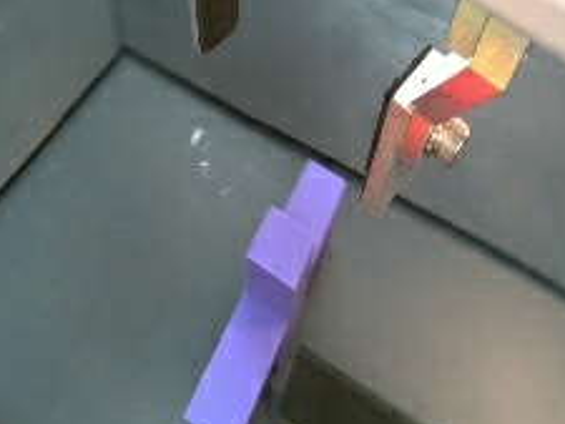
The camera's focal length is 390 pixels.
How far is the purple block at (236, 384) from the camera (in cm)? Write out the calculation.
True span: about 3.1 cm
Endpoints: (204, 374), (259, 392)
Span in pixels = sqrt((259 - 204)^2 + (392 - 374)^2) = 58 px
Distance = focal length * true span / span in pixels = 390 * 3.1 / 58 = 20.8 cm
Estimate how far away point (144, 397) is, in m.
0.27
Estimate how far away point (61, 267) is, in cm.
31.5
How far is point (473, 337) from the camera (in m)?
0.30
